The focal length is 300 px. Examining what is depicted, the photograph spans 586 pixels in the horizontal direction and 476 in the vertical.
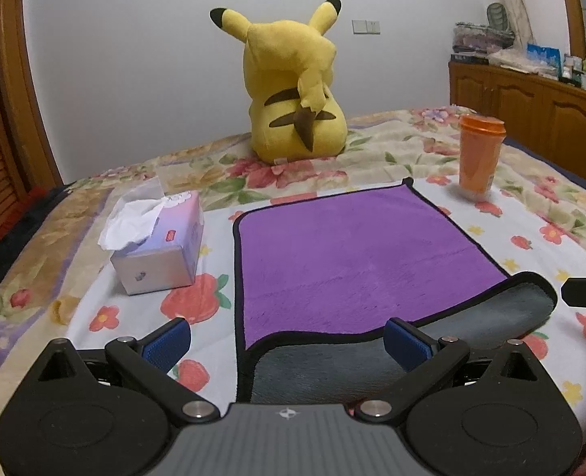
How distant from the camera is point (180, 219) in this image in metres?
0.34

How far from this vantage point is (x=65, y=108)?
1245mm

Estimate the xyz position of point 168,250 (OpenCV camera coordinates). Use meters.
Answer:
(-0.130, 0.013, 0.297)

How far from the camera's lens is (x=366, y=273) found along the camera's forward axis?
30.6cm

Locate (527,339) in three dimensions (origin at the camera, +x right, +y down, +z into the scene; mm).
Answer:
(216, 90, 202)

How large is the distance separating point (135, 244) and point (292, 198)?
0.846 ft

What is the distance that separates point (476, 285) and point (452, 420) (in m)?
0.27

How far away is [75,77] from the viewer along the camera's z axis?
46.13 inches

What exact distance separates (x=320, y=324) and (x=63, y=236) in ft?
1.74

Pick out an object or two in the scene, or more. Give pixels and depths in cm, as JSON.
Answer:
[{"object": "grey underside", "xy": [326, 371], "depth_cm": 18.7}, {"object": "purple towel", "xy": [351, 254], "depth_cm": 33.6}, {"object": "orange lidded cup", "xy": [478, 153], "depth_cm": 38.0}, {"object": "yellow plush toy", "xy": [295, 92], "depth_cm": 61.0}, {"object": "tissue box", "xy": [160, 241], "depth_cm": 30.2}]

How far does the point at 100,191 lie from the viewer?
65.6 centimetres

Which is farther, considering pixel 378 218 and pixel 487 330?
pixel 378 218

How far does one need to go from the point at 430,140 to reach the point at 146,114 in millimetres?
1413

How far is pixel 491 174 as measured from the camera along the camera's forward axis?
0.39 m

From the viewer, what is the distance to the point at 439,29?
1388 millimetres

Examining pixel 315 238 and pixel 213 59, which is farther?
pixel 213 59

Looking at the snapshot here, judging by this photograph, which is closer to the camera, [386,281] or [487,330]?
[487,330]

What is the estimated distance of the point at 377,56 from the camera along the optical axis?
1.47 metres
